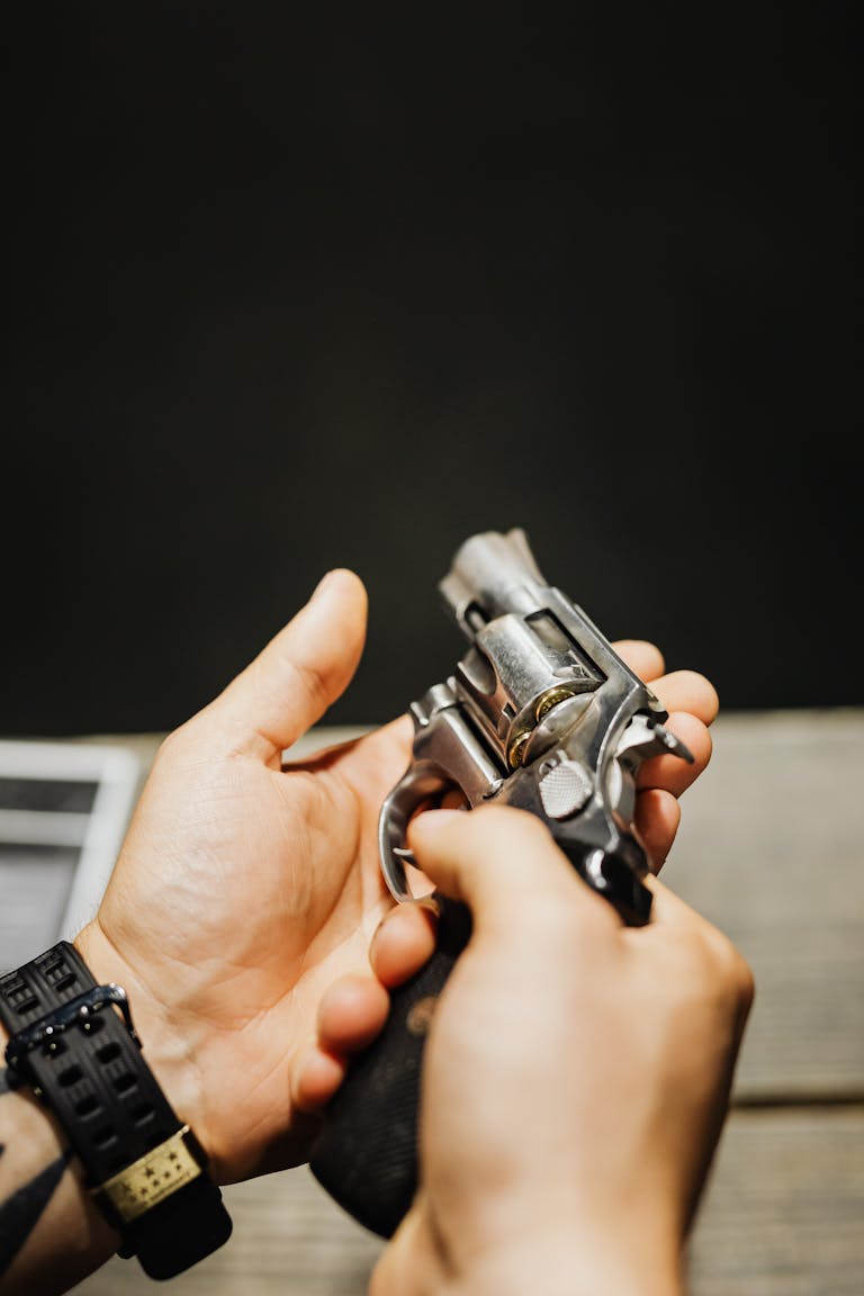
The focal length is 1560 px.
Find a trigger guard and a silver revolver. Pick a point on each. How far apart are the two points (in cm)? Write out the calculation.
Trigger guard: at (401, 818), depth: about 45.0 cm
Silver revolver: at (516, 757), depth: about 42.6 cm
Offset in the image plane: about 3.8 cm
Depth offset = 45.0 - 42.6 = 2.4 cm
Distance = sqrt(offset in the image plane^2 + depth offset^2) = sqrt(3.8^2 + 2.4^2) = 4.5 cm
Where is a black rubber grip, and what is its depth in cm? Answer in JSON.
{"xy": [387, 1097], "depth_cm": 37.5}
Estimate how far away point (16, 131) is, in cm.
50.4
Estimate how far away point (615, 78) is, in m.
0.501
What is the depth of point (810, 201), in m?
0.531
